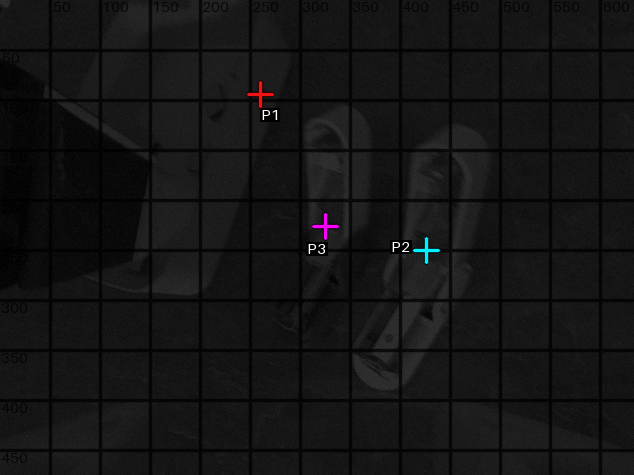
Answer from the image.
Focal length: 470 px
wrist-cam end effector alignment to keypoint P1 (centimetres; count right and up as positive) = -2, +3
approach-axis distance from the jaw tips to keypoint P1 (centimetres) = 21
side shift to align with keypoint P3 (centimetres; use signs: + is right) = +1
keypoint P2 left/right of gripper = right
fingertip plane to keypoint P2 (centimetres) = 10
